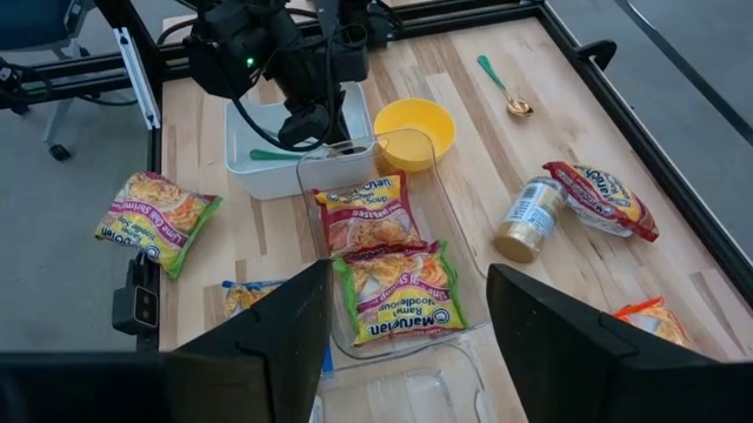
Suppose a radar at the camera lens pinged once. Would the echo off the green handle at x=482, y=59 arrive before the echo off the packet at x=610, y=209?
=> no
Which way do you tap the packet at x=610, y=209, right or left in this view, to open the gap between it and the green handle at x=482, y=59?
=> right
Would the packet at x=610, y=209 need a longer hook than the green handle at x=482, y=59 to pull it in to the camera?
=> no
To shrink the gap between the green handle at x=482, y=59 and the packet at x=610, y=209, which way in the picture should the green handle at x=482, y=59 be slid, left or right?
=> right
